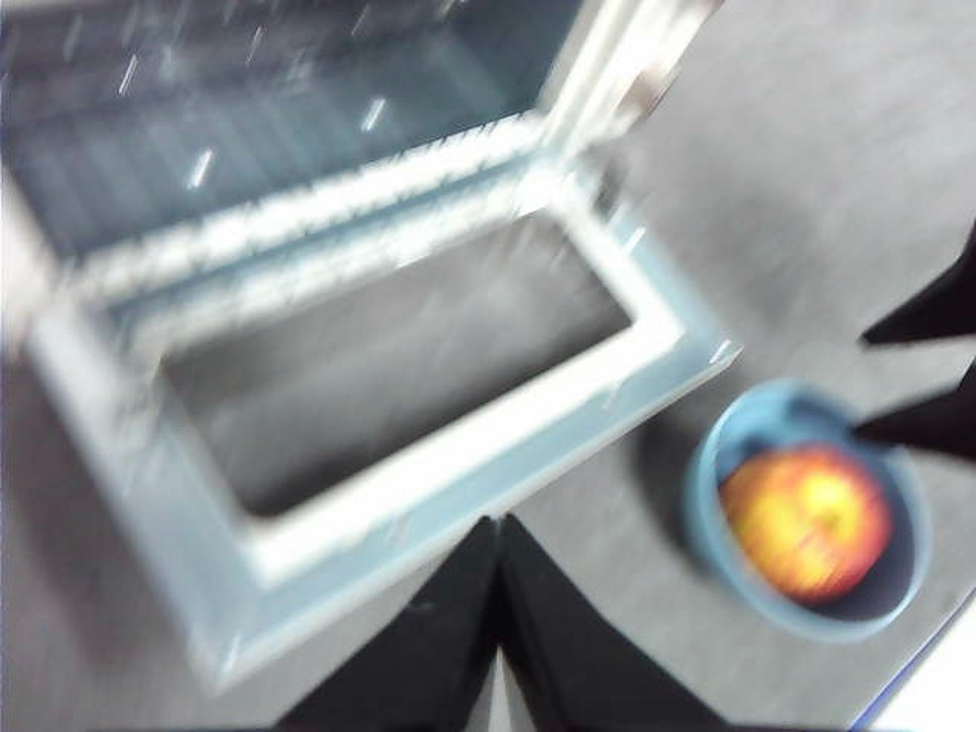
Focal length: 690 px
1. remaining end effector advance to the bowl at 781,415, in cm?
24.0
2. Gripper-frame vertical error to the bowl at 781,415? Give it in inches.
3.4 down
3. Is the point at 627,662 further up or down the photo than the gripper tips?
Down.
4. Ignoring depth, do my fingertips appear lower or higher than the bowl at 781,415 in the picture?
Lower.
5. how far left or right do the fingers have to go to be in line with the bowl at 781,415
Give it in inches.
6.0 right
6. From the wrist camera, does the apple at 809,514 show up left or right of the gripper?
right
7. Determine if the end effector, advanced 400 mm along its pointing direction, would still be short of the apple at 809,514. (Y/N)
N.
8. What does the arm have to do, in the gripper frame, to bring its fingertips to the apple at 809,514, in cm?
14.3 right, 10.7 down and 17.4 forward
